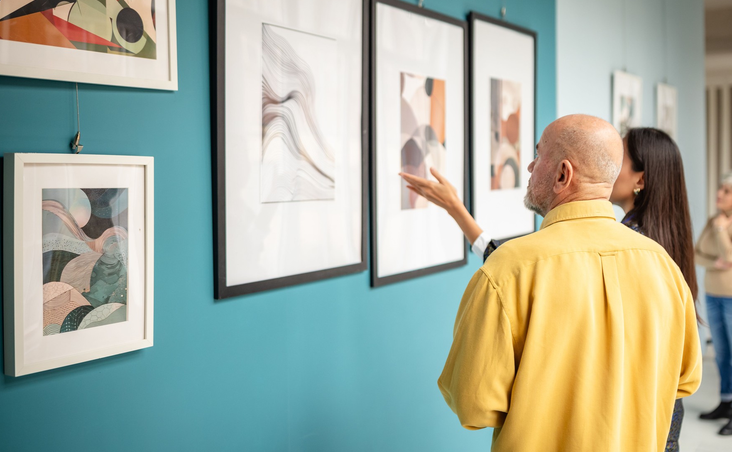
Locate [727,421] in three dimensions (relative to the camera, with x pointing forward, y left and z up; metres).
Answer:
(4.36, -2.70, -1.46)

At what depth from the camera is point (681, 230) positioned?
2120mm

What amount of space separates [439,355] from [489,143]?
106 centimetres

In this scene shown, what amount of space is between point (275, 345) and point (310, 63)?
929mm

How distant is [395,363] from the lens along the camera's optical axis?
243cm

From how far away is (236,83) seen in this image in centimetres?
171

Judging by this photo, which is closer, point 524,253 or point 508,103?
point 524,253

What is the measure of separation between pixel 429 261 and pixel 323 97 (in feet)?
3.03

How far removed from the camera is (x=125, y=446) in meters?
1.49

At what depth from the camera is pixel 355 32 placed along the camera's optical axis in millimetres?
2143

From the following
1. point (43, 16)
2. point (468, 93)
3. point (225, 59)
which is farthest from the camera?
point (468, 93)

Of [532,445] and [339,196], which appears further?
[339,196]

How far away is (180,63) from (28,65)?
1.31 feet

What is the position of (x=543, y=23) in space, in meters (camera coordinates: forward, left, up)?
(3.37, -1.02, 1.16)

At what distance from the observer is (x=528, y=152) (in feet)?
10.7

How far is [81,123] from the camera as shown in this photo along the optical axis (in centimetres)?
138

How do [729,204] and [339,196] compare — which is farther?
[729,204]

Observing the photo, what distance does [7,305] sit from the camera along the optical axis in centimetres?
126

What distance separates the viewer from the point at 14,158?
48.8 inches

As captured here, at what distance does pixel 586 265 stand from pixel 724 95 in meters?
10.5

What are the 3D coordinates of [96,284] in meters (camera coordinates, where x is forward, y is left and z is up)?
(1.40, 0.63, -0.14)

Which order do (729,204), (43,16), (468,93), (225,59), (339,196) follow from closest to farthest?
(43,16) → (225,59) → (339,196) → (468,93) → (729,204)

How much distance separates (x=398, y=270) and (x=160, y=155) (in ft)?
3.78
